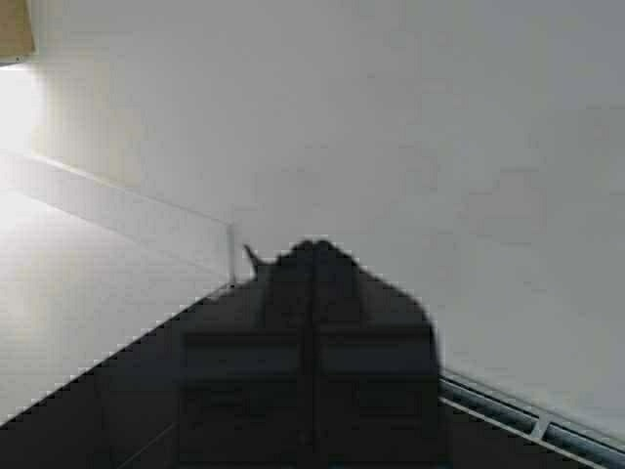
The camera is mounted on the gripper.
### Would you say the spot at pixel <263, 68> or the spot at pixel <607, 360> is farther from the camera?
the spot at pixel <263, 68>

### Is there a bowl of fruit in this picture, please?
No, there isn't.

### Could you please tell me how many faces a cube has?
Six faces.

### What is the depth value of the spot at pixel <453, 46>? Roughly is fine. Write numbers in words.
seventy centimetres

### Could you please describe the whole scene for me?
A dark gripper points into the view from the bottom, in front of a large, plain, pale grey surface. A bright glow lights the left side, where a pale strip runs at an angle, and a tan object shows in the top left corner. Along the lower right there is a dark slotted strip with a light-coloured frame.

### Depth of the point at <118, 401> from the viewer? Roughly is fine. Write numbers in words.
seventy-eight centimetres

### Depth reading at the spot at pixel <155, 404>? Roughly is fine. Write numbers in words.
seventy-eight centimetres

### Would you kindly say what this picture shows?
It shows a dark gripper in front of a mostly blank, pale grey surface, with a bright light at the left and a slotted strip at the lower right.

